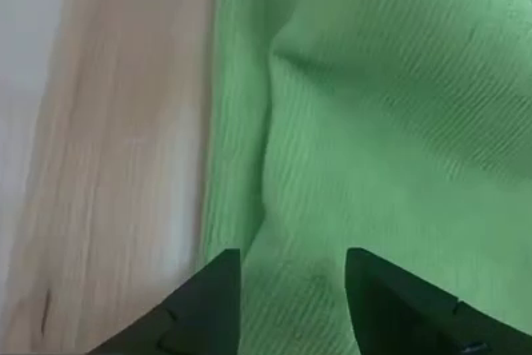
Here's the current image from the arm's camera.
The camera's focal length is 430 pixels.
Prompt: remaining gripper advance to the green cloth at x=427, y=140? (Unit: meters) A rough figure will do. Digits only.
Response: 0.05

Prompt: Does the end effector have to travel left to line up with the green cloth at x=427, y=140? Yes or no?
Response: No.

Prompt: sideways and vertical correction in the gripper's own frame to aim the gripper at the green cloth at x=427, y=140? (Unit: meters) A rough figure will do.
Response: 0.05 to the right, 0.02 up

